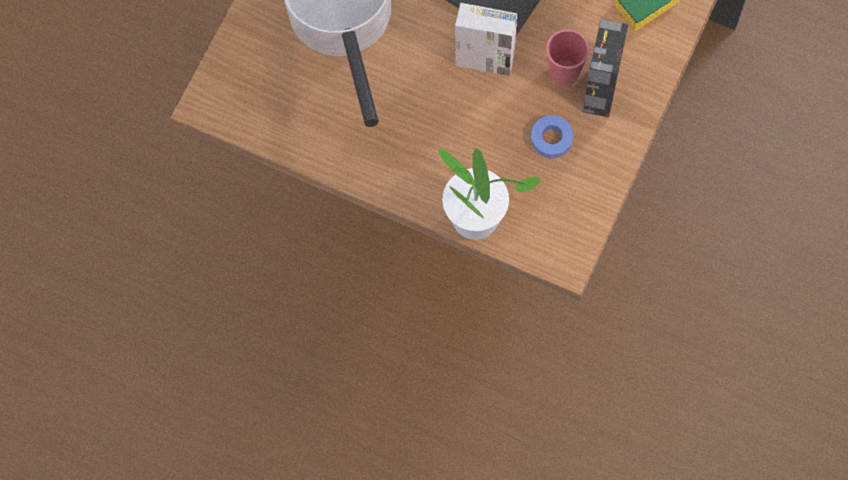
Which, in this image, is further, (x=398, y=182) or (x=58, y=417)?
(x=58, y=417)

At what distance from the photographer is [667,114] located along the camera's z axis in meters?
3.832

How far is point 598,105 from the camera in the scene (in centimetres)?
286.3

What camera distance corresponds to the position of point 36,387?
144.90 inches

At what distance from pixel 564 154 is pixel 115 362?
122.5cm

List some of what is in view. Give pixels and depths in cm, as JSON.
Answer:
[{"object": "cup", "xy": [566, 56], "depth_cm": 291.7}]

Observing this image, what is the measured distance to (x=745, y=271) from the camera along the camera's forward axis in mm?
3724

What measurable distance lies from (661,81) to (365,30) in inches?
18.69

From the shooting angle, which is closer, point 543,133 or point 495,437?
point 543,133

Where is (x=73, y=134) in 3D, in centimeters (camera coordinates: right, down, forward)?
(-73.1, -22.0, 384.6)

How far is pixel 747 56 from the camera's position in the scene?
12.692 feet

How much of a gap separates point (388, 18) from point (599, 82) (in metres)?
0.380

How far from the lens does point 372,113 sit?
9.118ft

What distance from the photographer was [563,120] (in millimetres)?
2881

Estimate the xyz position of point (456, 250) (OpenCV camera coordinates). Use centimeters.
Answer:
(6.6, 2.1, 375.0)

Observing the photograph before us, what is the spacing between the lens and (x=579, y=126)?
289.7cm

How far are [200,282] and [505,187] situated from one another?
1.138m

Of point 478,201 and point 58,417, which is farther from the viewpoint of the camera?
point 58,417
